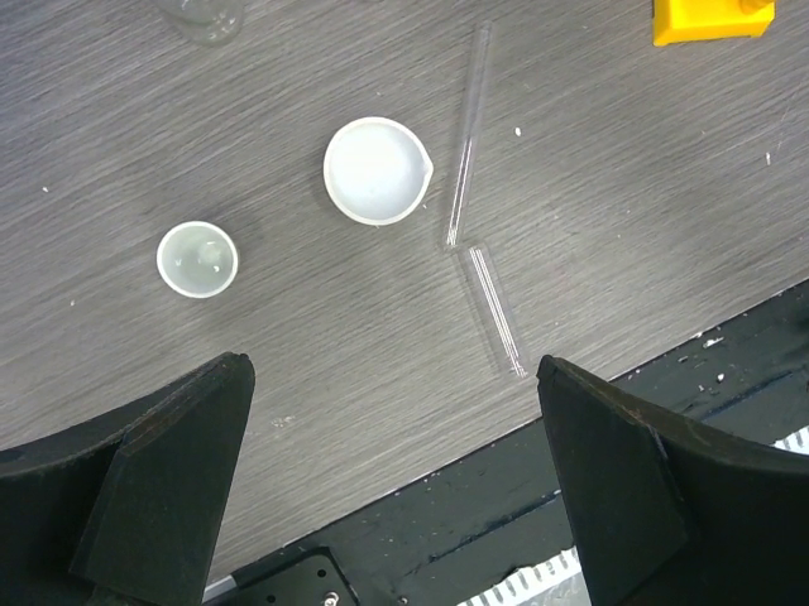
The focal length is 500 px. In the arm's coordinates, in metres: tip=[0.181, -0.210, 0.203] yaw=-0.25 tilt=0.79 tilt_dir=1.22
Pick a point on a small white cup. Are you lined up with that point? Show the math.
Small white cup: at (197, 255)
Spot straight below the gripper: (369, 308)
Gap right in the image: about -0.107 m
Gap up in the image: about 0.036 m
Image right, in the arm's axes = (cos(yaw), sin(yaw)) = (cos(-0.25), sin(-0.25)) = (0.969, -0.247)
Image up, in the arm's axes = (-sin(yaw), cos(yaw)) = (0.247, 0.969)
Move = gap right * image right + gap up * image up = -0.107 * (0.969, -0.247) + 0.036 * (0.247, 0.969) = (-0.095, 0.061) m
Target = tip + move = (0.181, -0.210) + (-0.095, 0.061) = (0.086, -0.149) m
Distance to move = sqrt((-0.095)^2 + 0.061^2) = 0.113 m
Lined up (within 0.02 m)? 0.113 >= 0.02, so no
